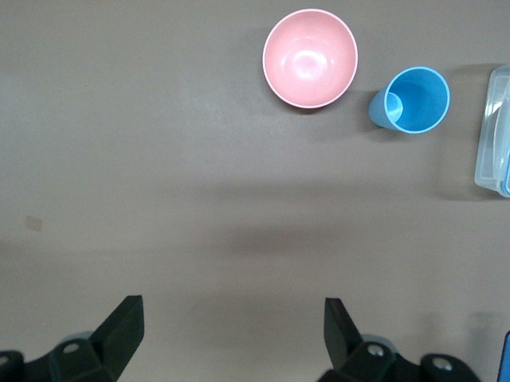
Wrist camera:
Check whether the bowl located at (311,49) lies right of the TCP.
Yes.
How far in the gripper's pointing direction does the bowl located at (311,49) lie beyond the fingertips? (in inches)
13.2 inches.
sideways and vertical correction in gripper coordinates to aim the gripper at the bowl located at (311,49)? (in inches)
Right 3.8 inches, then up 9.5 inches.
